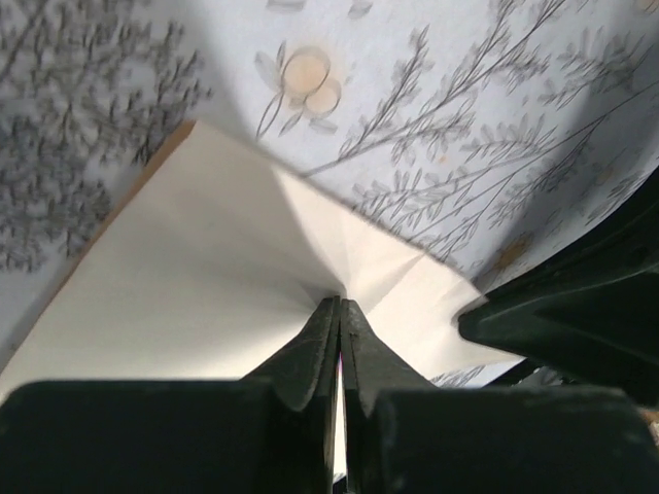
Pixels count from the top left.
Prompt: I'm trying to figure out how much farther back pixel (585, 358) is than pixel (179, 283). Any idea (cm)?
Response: My estimate is 6.0 centimetres.

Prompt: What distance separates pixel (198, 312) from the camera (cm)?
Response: It's about 12.3 centimetres away.

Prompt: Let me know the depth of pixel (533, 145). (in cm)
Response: About 14.3 centimetres from the camera.

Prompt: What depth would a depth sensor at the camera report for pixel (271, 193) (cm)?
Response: 10.7 centimetres, roughly.

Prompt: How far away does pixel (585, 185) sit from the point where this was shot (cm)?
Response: The depth is 17.8 centimetres.

